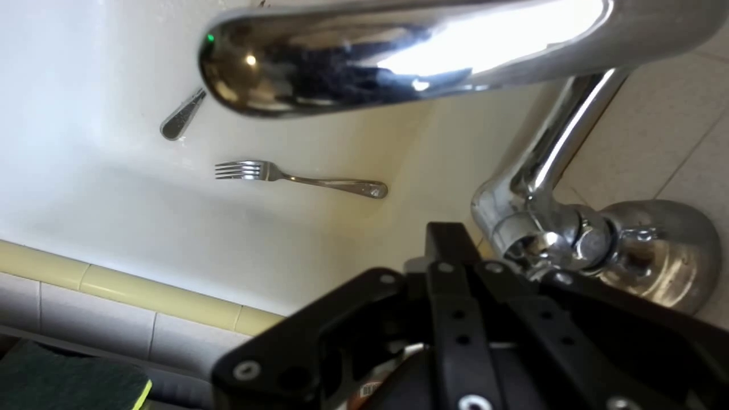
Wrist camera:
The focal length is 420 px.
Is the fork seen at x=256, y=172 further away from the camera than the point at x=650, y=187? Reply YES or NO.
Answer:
YES
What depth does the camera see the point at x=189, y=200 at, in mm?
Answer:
515 mm
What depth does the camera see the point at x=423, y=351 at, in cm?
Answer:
9.6 cm
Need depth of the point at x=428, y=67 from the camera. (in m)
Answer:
0.110 m
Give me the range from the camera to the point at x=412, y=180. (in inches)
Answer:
20.9 in
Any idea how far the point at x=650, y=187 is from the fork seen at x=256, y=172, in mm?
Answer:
413 mm
